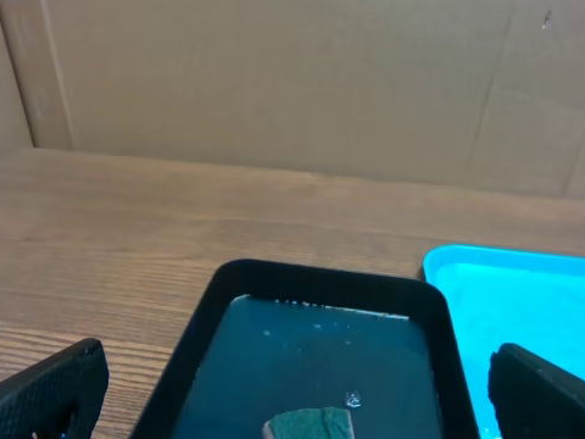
- If I'm looking through this camera, how far away is pixel (107, 22)?
(a) 54.6cm
(b) 97.5cm
- (a) 54.6cm
- Estimate the extra distance from the camera to pixel (118, 201) compared with pixel (330, 294).
(a) 27.1cm
(b) 43.7cm
(c) 10.5cm
(d) 16.8cm
- (d) 16.8cm
- Report the depth value at pixel (261, 239).
(a) 44.4cm
(b) 9.4cm
(c) 15.7cm
(d) 26.4cm
- (a) 44.4cm
- Please report the distance between the lens and pixel (151, 200).
(a) 84.8cm
(b) 51.6cm
(c) 31.4cm
- (b) 51.6cm
